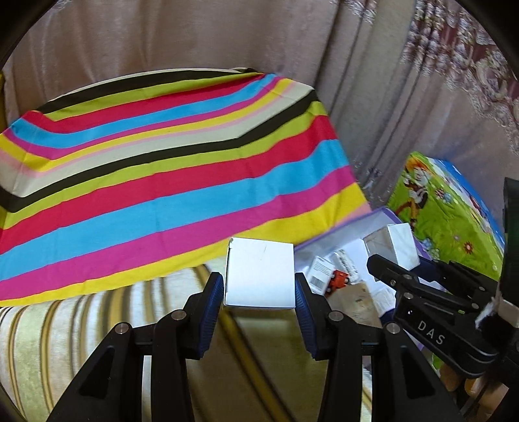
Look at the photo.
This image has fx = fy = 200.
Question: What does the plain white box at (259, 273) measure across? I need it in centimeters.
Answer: Best guess: 3.8 cm.

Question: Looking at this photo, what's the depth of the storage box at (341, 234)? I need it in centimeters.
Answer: Looks like 33.5 cm.

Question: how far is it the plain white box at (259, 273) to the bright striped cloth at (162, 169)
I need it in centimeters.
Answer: About 30.3 cm, straight-line.

